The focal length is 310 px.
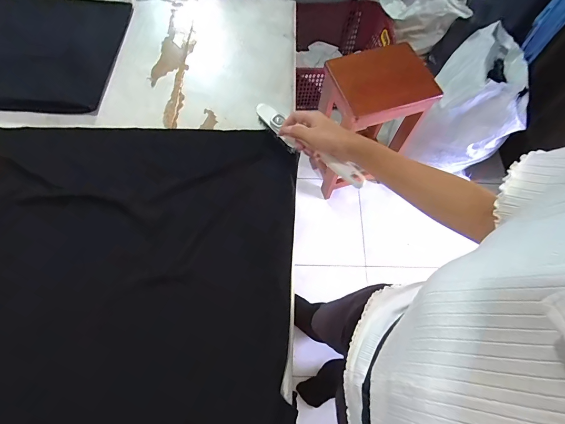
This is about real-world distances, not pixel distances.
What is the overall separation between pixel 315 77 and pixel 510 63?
0.762 metres

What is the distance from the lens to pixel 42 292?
1.615 ft

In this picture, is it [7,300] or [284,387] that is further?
[7,300]

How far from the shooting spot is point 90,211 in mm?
543

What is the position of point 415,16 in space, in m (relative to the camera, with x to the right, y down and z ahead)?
(0.554, -0.816, 1.305)

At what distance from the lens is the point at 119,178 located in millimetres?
555

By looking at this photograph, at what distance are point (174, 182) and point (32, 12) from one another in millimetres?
510

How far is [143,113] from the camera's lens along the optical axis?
565 millimetres

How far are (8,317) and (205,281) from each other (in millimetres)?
289

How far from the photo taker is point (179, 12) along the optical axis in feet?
2.199

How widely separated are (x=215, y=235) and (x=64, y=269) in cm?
25.0

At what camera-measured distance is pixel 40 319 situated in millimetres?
478

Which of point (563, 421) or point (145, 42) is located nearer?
point (563, 421)

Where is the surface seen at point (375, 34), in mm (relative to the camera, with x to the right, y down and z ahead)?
(457, -871, 1539)

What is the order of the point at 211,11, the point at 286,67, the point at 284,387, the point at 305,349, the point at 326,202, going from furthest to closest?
the point at 326,202 → the point at 305,349 → the point at 211,11 → the point at 286,67 → the point at 284,387

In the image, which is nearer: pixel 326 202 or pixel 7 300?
pixel 7 300

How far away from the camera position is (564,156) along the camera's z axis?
10.62 inches

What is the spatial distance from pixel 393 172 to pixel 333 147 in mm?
87

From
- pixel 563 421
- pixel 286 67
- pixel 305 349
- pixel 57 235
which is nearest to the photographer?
pixel 563 421

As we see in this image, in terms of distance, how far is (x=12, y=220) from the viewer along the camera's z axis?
1.639ft

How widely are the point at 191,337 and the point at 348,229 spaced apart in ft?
3.283

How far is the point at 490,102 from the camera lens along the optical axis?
1089 millimetres

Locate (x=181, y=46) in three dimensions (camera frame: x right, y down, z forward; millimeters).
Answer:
(-208, -340, 641)
